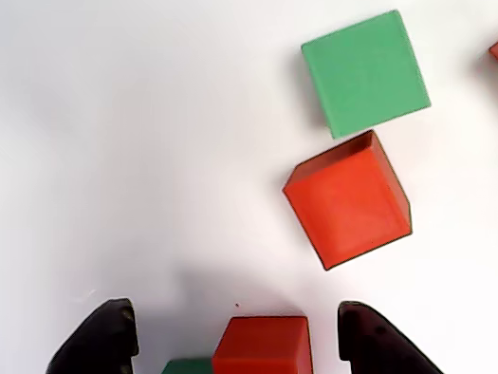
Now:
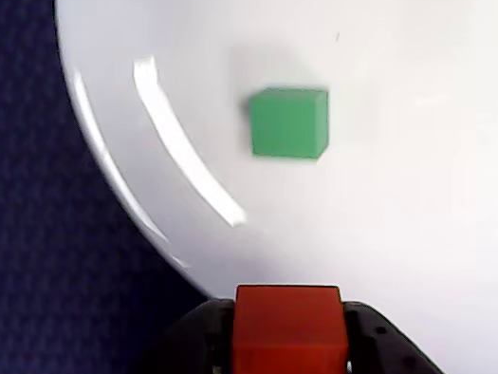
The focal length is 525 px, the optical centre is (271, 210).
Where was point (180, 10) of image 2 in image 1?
[41, 289]
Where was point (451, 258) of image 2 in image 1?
out of view
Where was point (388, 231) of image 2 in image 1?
out of view
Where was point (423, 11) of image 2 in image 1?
[312, 279]
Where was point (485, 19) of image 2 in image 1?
[398, 273]
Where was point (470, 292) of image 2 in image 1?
out of view
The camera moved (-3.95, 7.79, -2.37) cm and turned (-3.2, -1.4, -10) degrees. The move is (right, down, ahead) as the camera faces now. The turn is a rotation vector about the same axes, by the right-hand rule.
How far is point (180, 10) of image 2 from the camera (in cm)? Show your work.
Same point in image 1: (41, 289)
Lens distortion: too large to triangulate
Depth by eye ≈ 17.8 cm
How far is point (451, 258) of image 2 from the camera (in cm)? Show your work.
Same point in image 1: out of view, so can't triangulate
Depth by eye ≈ 18.1 cm
